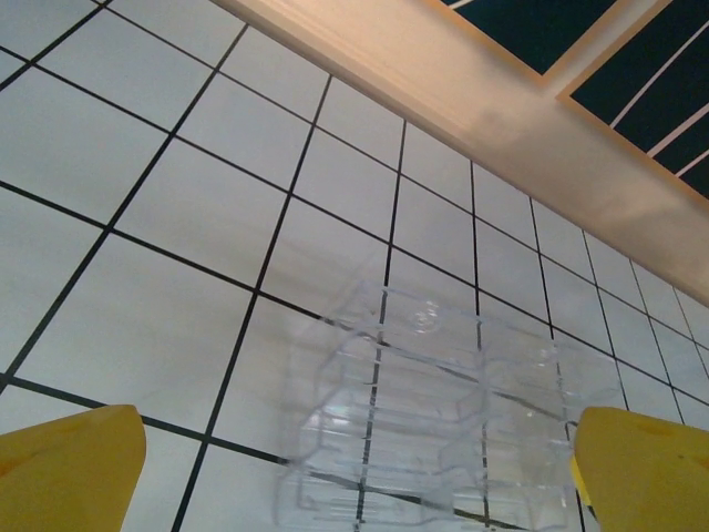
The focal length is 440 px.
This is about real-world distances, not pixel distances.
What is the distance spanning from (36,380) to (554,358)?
1.363 ft

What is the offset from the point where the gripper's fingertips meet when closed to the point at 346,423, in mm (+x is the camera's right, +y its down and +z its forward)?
(-5, 66, 190)

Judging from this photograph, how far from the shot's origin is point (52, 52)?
1.031 ft

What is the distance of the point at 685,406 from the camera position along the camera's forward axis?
506 mm

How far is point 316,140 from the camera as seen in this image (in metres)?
0.41

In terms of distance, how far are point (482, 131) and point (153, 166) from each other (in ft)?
1.31

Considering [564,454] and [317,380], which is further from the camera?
[564,454]

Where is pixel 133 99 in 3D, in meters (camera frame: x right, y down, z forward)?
(-0.166, -0.128, 0.330)

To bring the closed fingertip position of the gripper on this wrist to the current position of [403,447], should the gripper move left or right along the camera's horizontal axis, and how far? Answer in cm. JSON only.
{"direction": "right", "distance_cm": 3.3}

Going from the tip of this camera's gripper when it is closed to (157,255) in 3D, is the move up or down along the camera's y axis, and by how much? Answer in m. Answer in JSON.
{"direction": "up", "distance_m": 0.042}

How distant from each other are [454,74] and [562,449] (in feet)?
1.32

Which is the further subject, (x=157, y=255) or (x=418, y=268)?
(x=418, y=268)

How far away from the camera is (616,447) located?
0.265 feet

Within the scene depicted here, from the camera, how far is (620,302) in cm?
55.6

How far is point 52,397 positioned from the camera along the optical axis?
21.2cm

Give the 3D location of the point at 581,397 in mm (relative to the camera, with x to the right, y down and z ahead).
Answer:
(220, 124, 418)

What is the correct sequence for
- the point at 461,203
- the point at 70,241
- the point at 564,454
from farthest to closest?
the point at 461,203, the point at 564,454, the point at 70,241

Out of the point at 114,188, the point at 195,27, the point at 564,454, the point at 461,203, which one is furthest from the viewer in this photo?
the point at 461,203

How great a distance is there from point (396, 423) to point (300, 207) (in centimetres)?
18.2

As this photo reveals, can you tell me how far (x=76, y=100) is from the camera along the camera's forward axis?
30.4 centimetres

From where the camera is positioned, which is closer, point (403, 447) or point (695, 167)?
point (403, 447)

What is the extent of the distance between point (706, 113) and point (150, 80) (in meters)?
0.59

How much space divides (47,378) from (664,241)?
759mm

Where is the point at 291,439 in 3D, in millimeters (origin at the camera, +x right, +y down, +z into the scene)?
(-36, 102, 261)

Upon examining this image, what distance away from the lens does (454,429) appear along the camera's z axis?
0.32 metres

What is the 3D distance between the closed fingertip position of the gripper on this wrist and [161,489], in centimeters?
17.3

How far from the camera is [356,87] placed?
1.634 feet
